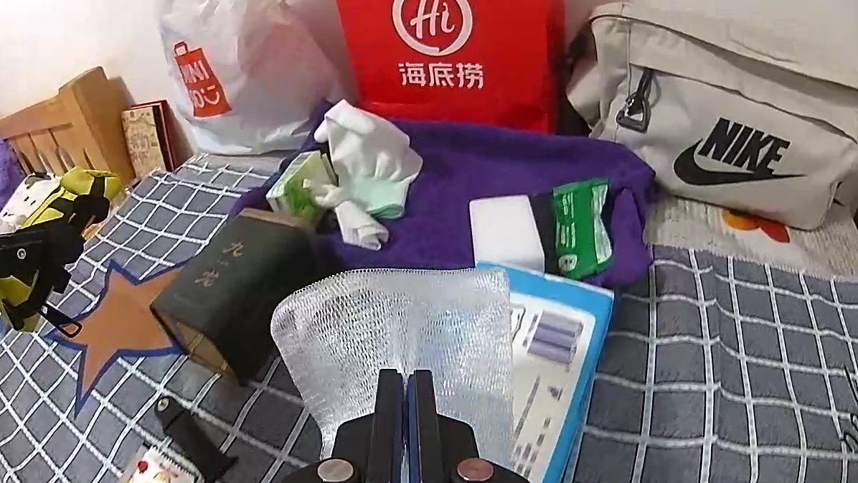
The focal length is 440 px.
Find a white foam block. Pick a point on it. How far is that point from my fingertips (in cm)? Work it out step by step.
Where the fingertips would meet: pixel (408, 391), depth: about 12.9 cm
White foam block: pixel (504, 232), depth: about 32.2 cm
Ahead = object depth - fingertip depth = 32.2 - 12.9 = 19.3 cm
Right of the fingertips: about 7.3 cm
Down from the fingertips: about -6.4 cm
Straight-line distance = sqrt(ahead^2 + right^2 + down^2) = sqrt(19.3^2 + 7.3^2 + (-6.4)^2) = 21.6 cm
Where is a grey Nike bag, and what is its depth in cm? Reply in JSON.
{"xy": [744, 119], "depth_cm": 29.7}
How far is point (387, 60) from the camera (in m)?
0.448
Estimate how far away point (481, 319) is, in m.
0.145
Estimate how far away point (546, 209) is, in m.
0.385
